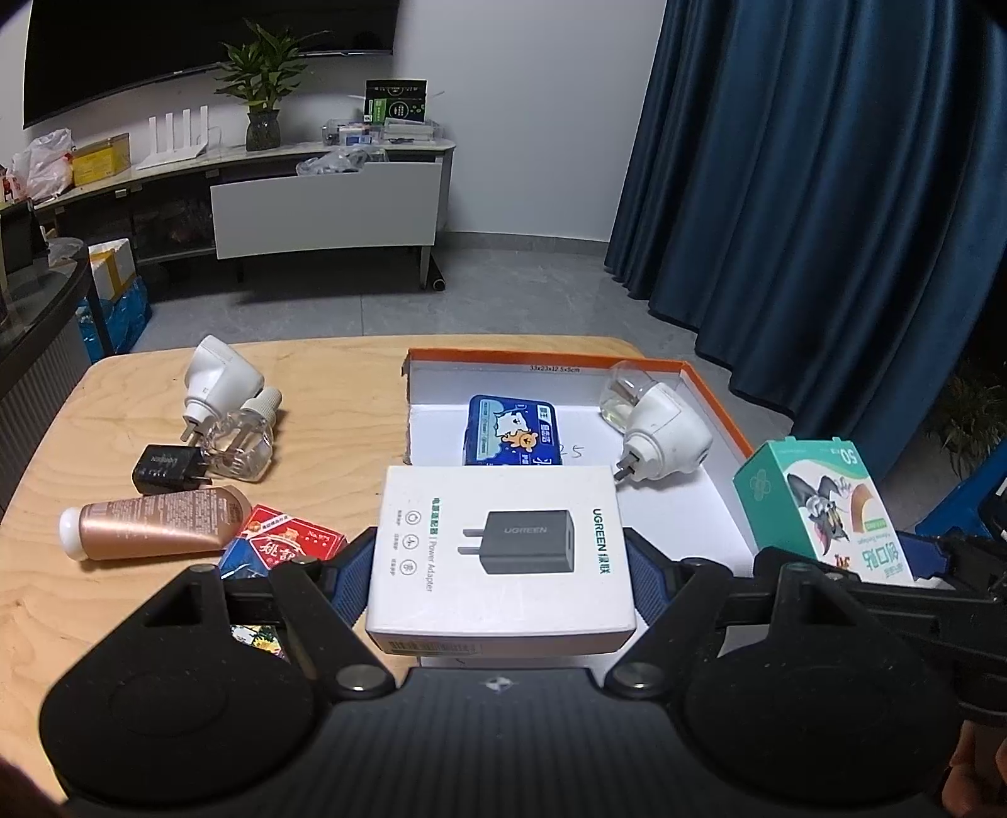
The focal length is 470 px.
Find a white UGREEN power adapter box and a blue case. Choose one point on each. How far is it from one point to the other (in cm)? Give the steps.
White UGREEN power adapter box: pixel (500, 542), depth ≈ 13.2 cm
Blue case: pixel (511, 430), depth ≈ 29.8 cm
Gap across the image ≈ 3.3 cm
Depth gap = 29.8 - 13.2 = 16.6 cm
Straight-line distance = sqrt(gap across the image^2 + depth gap^2) = sqrt(3.3^2 + 16.6^2) = 16.9 cm
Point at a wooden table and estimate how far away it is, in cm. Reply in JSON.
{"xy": [326, 378], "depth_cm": 37.2}
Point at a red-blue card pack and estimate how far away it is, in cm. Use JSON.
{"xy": [283, 544], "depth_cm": 22.5}
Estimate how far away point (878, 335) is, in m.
0.79
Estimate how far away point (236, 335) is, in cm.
108.2
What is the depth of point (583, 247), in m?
1.78
